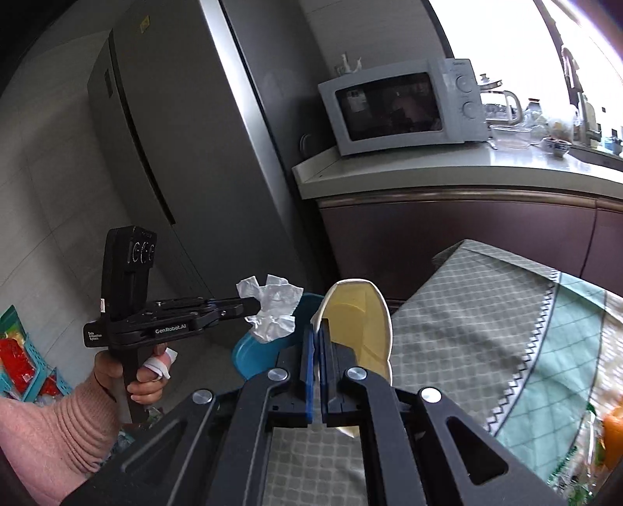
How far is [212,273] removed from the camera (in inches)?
32.66

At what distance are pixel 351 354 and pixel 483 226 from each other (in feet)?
1.607

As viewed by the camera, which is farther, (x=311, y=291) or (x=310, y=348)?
(x=311, y=291)

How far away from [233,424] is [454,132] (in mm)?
683

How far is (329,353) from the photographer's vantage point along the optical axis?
93 mm

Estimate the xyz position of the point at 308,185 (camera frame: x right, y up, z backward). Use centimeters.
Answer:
(-1.0, 20.0, -54.8)

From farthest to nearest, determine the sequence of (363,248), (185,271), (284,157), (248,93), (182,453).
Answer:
(185,271) > (363,248) > (284,157) > (248,93) > (182,453)

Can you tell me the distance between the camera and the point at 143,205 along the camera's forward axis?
0.791 metres

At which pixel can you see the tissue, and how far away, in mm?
[273, 311], 225 mm

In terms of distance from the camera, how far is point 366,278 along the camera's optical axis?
0.657 metres

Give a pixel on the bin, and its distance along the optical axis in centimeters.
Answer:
(249, 350), 36.8 centimeters

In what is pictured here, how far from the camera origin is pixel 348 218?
1.863 ft

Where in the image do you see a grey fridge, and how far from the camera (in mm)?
[164, 136], 517 mm

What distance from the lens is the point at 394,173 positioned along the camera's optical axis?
0.442m

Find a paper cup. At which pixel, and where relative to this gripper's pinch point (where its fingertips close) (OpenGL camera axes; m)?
(360, 323), offset (0.027, 0.004, -0.008)

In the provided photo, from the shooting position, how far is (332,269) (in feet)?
2.428

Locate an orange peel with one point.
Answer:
(613, 436)

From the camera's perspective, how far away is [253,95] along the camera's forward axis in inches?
16.70

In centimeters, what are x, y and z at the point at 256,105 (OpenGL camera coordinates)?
(-12.8, 36.9, -43.6)

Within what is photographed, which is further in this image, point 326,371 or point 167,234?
point 167,234

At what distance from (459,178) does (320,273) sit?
0.445 meters

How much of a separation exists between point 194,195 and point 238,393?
2.237 feet
